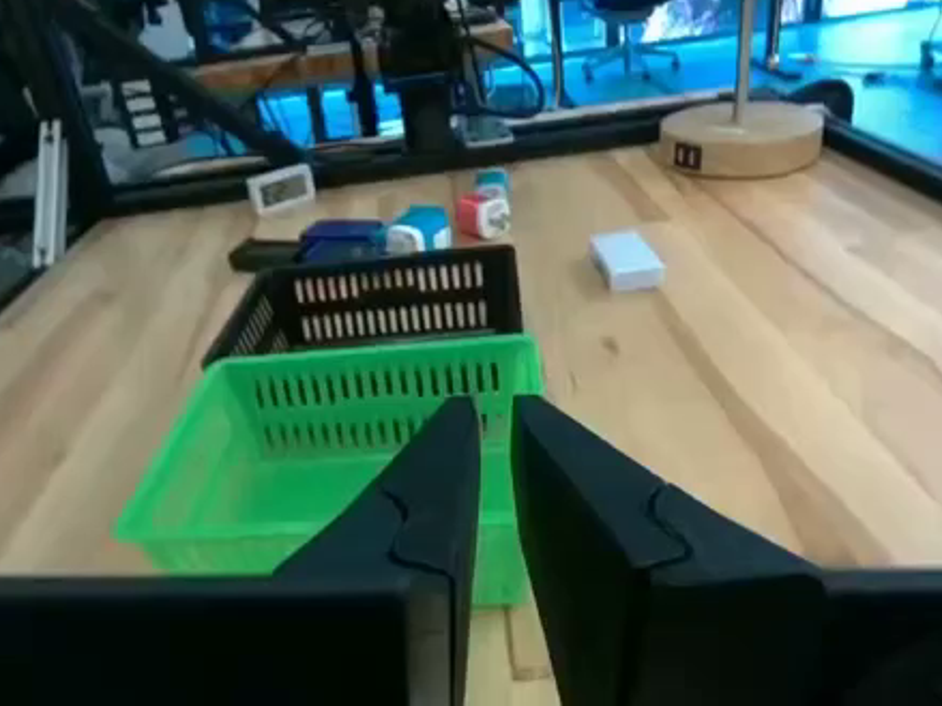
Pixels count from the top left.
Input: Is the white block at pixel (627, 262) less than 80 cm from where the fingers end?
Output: Yes.
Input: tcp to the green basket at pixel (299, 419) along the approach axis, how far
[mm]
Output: Approximately 201 mm.
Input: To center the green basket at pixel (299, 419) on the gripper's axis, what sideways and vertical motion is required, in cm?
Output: Aligning the claw with the green basket at pixel (299, 419) in gripper coordinates takes 7.8 cm left and 10.8 cm down.
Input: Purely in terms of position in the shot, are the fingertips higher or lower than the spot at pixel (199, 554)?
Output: In the shot, the fingertips appear higher than the spot at pixel (199, 554).
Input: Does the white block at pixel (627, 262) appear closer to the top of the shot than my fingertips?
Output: Yes.
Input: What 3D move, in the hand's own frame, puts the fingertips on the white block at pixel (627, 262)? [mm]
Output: The TCP reaches the white block at pixel (627, 262) after a tool-frame translation of 113 mm right, 73 mm down and 349 mm forward.
